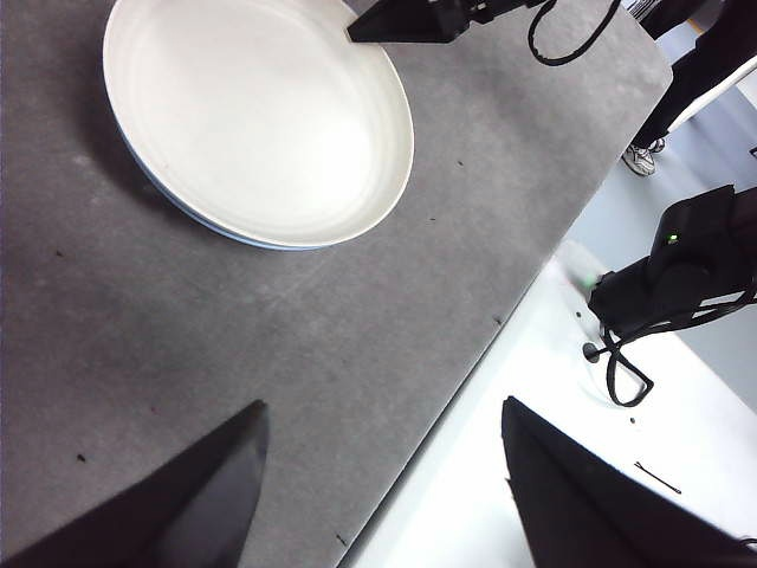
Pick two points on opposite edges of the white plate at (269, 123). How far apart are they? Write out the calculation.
Physical size ≈ 22.3 cm
Edges: (120, 124), (411, 124)
Size in the image = 411 − 120 = 291 px
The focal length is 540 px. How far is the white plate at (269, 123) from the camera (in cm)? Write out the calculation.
Distance = focal length × physical size / size in the image = 540 × 22.3 / 291 = 41.4 cm
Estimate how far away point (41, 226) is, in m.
0.326
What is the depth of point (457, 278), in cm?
46.7
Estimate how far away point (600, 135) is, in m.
0.658
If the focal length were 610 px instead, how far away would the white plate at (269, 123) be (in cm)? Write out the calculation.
Distance = focal length × physical size / size in the image = 610 × 22.3 / 291 = 46.7 cm
